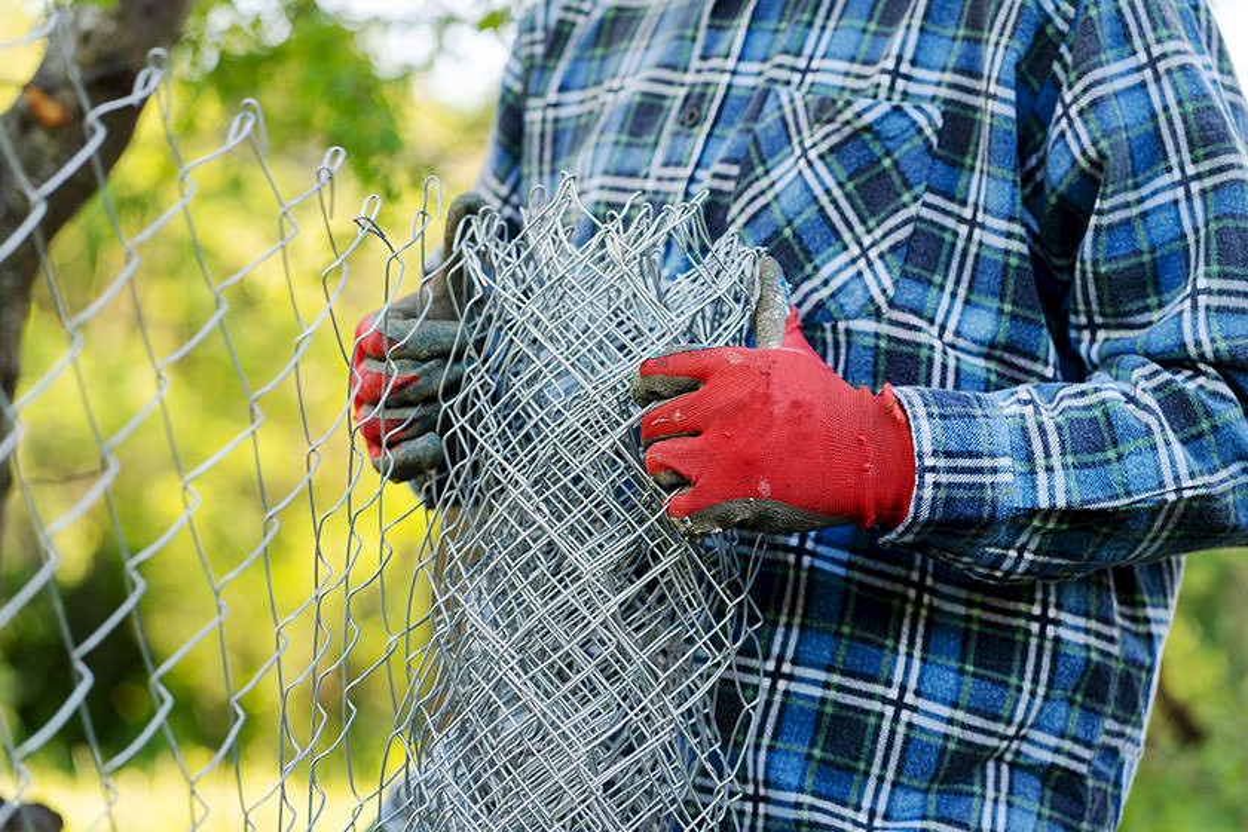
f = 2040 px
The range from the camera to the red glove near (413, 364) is 1.26 metres.
